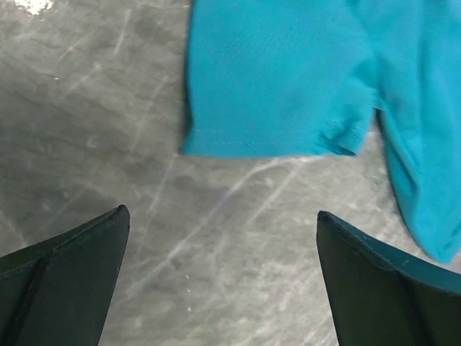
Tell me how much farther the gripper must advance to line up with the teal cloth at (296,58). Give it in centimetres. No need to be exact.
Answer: 9 cm or so.
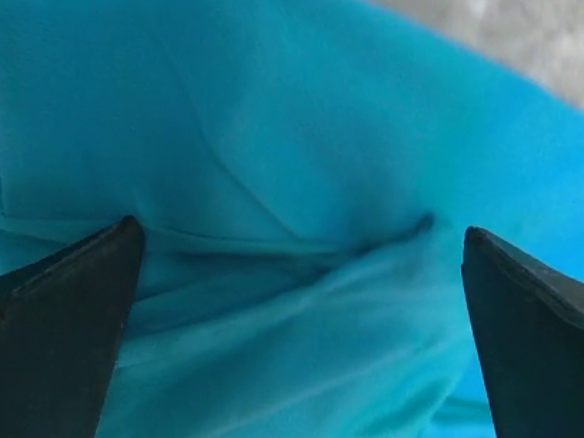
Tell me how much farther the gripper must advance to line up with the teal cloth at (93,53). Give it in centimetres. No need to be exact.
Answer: 2 cm or so.
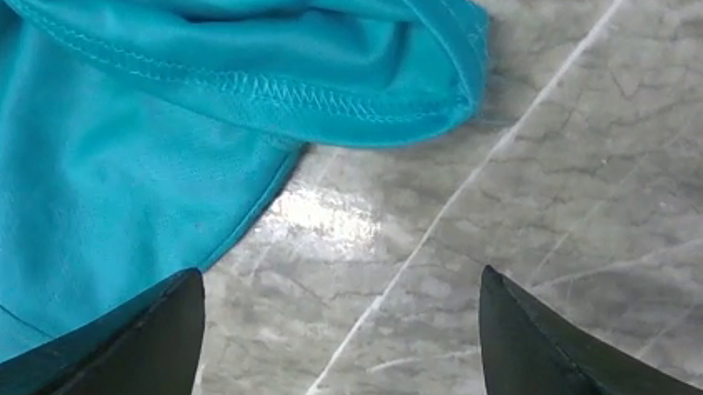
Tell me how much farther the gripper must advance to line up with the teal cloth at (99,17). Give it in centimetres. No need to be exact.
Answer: 8 cm or so.
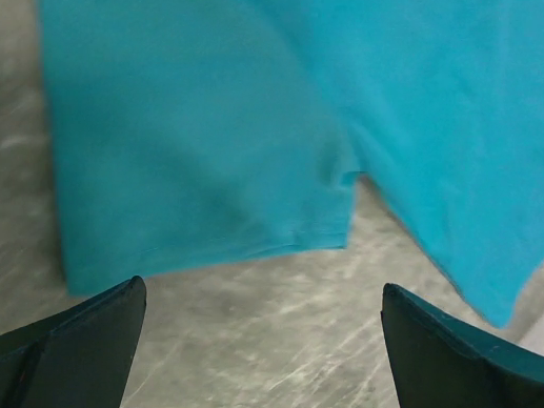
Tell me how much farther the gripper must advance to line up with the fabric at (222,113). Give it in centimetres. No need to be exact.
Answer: 6 cm or so.
